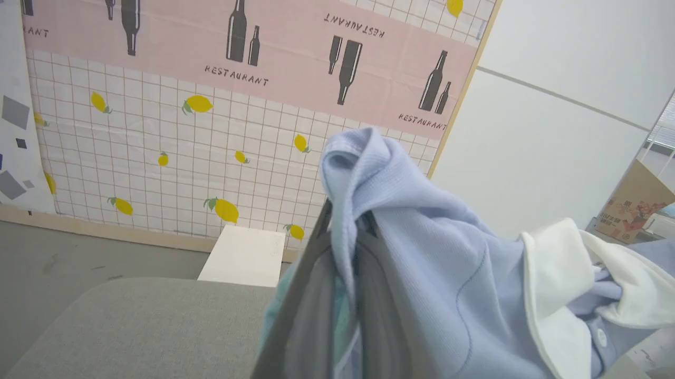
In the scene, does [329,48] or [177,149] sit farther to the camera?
[177,149]

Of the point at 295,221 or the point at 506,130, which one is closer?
the point at 295,221

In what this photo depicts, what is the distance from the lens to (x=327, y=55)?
72.4cm

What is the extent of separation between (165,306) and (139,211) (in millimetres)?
632

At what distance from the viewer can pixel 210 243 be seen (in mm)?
941

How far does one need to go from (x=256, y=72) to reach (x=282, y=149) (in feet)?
0.773

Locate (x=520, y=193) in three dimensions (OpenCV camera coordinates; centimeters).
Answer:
(89.0, 6.9, 122.1)

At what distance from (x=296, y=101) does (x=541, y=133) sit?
1.071 meters

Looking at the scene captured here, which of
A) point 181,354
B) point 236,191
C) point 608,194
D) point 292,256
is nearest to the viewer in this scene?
point 181,354

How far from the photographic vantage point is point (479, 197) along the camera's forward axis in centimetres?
120.4

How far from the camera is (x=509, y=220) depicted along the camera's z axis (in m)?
1.282

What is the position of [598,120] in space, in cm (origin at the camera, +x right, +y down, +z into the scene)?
(118.0, -26.6, 110.4)

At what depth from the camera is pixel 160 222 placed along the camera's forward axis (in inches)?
34.74

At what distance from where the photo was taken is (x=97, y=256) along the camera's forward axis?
82.4 cm

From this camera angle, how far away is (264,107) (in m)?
0.762

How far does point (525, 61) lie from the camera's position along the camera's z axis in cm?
95.0

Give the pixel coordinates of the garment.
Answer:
(421, 252)

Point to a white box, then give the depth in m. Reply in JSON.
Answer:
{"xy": [245, 255], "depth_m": 0.811}

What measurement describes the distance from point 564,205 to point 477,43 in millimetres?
1068
